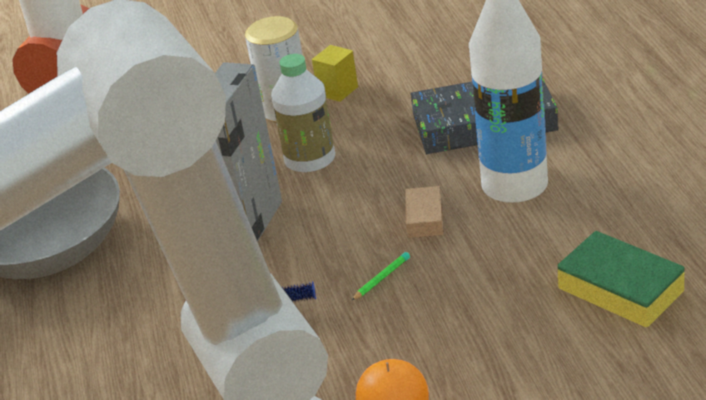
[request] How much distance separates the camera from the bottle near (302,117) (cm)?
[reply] ~154 centimetres
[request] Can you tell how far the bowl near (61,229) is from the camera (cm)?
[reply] ~155 centimetres
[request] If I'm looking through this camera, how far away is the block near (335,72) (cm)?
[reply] ~168 centimetres
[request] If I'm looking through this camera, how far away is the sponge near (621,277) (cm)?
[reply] ~131 centimetres
